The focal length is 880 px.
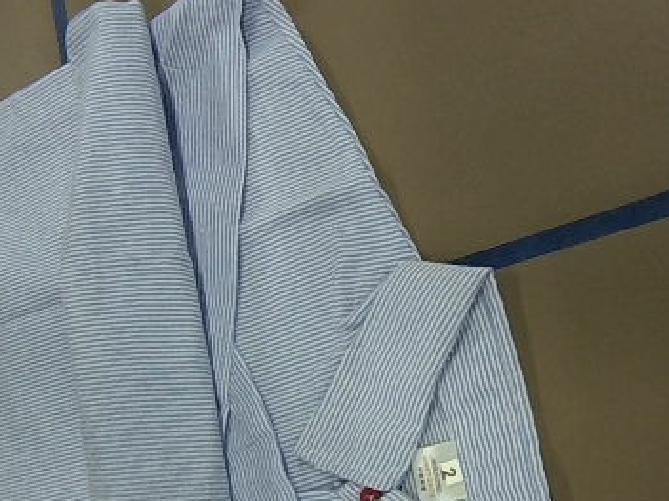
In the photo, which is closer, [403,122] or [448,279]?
[448,279]

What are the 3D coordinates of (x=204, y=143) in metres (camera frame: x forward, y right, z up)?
(0.474, -0.068, 0.056)

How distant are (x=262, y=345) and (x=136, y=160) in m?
0.12

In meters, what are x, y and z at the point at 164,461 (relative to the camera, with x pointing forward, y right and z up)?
(0.436, -0.085, -0.106)

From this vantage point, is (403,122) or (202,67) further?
(202,67)

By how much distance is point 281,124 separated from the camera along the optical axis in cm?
45.2

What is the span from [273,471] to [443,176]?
6.39 inches

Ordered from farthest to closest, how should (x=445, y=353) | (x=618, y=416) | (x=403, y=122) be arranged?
1. (x=403, y=122)
2. (x=445, y=353)
3. (x=618, y=416)

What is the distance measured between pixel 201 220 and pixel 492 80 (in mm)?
167

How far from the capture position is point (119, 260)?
1.486ft

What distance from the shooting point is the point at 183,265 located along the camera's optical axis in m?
0.45

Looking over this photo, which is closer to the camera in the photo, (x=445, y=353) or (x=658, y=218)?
(x=658, y=218)

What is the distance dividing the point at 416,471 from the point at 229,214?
0.16m

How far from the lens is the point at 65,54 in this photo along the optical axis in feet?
1.77

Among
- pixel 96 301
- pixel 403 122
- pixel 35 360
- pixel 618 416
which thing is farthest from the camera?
pixel 35 360

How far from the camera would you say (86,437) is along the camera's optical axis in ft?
1.45

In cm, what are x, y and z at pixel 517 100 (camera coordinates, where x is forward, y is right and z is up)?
(38.9, 8.0, 6.5)

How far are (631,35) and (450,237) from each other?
11.2 centimetres

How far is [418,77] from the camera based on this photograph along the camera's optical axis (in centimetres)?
41.6

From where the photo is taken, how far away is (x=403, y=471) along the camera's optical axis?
1.280 feet

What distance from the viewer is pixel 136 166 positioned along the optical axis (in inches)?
18.08

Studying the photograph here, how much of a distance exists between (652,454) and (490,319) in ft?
0.28

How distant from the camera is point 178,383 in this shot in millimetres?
442
